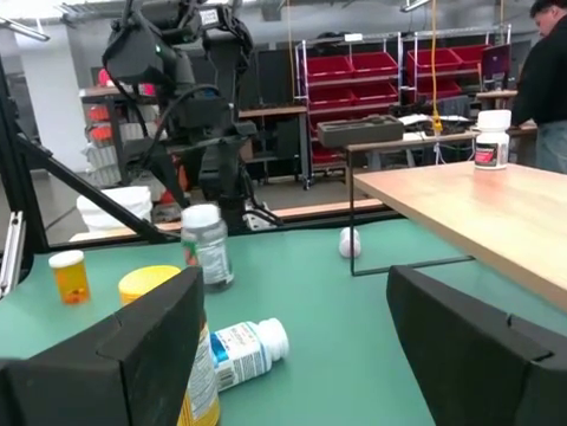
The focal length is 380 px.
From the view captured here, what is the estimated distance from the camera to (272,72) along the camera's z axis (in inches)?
166.11

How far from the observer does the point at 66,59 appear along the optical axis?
171.68 inches

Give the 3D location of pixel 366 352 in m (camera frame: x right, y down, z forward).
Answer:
(0.084, 0.141, 0.393)

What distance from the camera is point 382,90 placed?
4.271 m

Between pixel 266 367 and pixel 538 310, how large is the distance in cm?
31.7

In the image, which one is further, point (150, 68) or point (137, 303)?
point (150, 68)

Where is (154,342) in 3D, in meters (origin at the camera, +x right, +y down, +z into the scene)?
(-0.024, 0.024, 0.068)

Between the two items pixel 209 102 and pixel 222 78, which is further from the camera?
pixel 222 78

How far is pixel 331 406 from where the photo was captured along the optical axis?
0.328m

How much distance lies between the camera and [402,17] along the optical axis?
465.6 cm

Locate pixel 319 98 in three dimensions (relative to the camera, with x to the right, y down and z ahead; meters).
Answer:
(0.378, -1.226, 4.148)

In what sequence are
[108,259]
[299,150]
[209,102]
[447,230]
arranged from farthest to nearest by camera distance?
[299,150] > [108,259] > [209,102] > [447,230]

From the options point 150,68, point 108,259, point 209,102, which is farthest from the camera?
point 108,259

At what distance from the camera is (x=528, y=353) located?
0.062m

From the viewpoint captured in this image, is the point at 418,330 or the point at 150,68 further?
the point at 150,68

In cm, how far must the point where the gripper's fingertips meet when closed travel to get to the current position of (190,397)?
21.5

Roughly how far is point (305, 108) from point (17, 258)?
145.12 inches

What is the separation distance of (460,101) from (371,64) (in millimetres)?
1159

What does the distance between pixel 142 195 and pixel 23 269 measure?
1794mm

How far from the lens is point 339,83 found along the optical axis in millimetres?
4123

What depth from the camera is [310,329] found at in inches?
17.10

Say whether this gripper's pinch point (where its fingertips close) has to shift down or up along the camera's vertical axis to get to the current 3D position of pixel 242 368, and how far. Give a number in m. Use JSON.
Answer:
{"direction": "down", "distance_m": 0.122}

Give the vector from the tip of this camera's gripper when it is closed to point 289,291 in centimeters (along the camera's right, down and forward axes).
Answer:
(0.5, 8.7, 40.9)

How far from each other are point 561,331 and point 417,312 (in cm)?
42.1

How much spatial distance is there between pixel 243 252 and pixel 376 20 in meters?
4.758

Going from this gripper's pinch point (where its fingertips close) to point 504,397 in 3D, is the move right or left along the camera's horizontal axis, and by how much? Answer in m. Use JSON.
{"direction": "right", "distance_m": 0.033}

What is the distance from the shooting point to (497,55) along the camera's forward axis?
3.949 m
